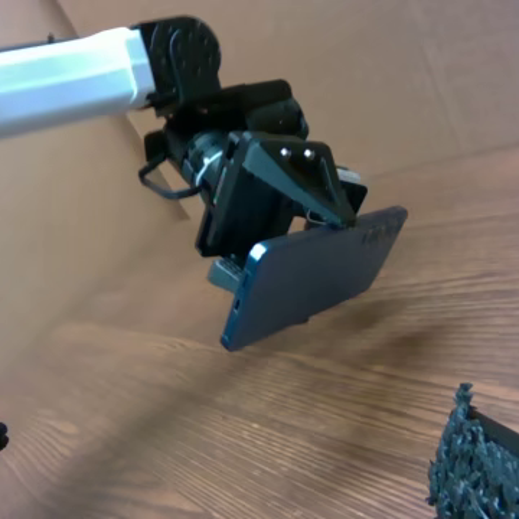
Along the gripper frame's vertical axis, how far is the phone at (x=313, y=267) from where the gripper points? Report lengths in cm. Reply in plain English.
Go 5.2 cm down.

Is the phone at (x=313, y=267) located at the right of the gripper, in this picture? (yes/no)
yes

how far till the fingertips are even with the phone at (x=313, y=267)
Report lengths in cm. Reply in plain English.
18.5 cm forward.

